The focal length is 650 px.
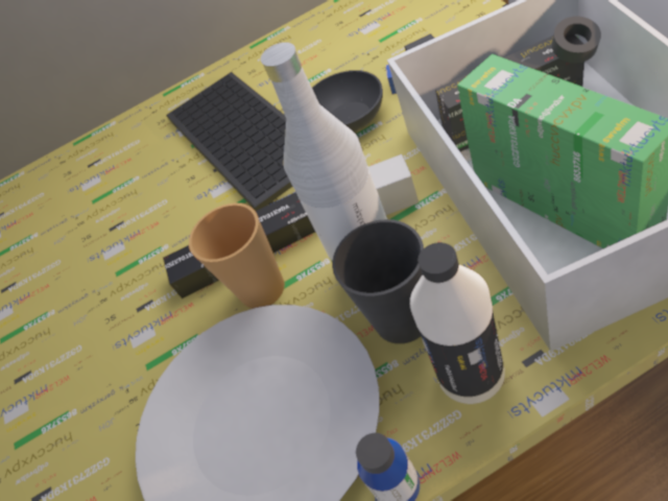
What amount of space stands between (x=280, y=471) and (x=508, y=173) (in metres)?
0.398

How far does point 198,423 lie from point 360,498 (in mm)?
199

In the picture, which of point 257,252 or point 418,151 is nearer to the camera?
point 257,252

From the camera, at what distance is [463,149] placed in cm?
82.7

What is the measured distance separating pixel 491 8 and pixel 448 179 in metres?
0.398

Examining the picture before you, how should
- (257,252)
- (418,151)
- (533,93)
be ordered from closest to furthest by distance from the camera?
1. (533,93)
2. (257,252)
3. (418,151)

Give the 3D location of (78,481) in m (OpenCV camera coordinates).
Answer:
(-0.271, 0.246, 0.704)

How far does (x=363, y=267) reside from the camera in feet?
2.225

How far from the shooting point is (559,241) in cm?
70.2

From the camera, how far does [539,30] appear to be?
2.702ft

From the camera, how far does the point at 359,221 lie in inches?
25.66

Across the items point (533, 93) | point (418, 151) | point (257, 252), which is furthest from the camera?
point (418, 151)

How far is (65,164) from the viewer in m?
1.078

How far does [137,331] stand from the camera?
2.656 ft

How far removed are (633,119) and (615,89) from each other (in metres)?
0.268

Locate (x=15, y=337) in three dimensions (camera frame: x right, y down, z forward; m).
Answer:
(-0.415, 0.114, 0.866)

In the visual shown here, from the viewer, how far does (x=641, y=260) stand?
56.4cm

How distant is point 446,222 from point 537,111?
191 millimetres

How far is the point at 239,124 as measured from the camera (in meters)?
0.977

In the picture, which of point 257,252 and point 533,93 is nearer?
point 533,93

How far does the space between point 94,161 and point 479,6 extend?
0.658m

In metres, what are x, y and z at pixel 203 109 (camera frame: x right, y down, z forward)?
(-0.205, -0.222, 1.030)
